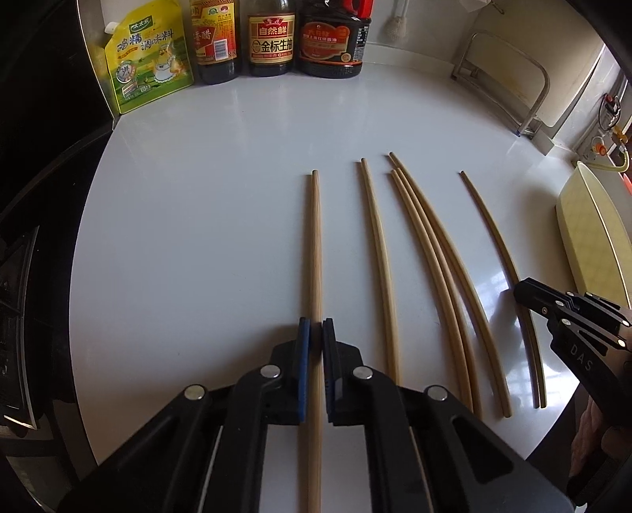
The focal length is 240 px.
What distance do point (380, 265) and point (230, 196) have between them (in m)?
0.12

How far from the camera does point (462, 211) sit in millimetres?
179

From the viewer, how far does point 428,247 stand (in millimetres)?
154

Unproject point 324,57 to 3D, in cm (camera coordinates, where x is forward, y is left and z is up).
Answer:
(23.7, -1.3, 27.8)

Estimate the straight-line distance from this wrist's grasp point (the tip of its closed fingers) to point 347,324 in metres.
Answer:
0.02

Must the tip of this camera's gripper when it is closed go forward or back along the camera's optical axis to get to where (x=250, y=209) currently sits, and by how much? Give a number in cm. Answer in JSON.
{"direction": "forward", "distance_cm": 2.9}

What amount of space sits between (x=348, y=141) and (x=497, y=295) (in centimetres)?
18.4

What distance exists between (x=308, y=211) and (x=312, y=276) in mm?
49

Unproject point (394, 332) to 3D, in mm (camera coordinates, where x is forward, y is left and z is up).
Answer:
(129, -45, -39)

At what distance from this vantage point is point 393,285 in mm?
145

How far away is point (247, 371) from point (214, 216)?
0.339 feet

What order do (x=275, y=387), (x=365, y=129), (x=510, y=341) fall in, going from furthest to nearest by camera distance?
(x=365, y=129), (x=510, y=341), (x=275, y=387)

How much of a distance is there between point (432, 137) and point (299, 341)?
10.09 inches

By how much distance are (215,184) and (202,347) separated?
0.12m

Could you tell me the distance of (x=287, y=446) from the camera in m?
0.10

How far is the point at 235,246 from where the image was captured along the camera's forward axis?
147 millimetres

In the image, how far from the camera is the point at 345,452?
101mm

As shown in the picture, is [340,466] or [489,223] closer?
[340,466]

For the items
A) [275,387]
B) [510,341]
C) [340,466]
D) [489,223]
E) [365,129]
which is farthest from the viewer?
[365,129]

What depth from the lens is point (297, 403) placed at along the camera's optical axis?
0.07 m

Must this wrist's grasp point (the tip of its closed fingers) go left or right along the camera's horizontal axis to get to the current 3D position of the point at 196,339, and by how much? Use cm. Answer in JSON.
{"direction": "left", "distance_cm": 6.7}

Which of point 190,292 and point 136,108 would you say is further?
point 136,108

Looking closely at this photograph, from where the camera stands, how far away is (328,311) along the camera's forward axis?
5.31 inches

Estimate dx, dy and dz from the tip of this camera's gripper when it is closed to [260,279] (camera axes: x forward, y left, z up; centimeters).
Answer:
(0.9, 3.2, 2.6)

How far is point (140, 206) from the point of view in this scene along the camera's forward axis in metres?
0.15

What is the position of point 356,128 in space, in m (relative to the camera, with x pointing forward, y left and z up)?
(0.213, -0.042, 0.137)

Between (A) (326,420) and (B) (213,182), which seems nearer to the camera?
(A) (326,420)
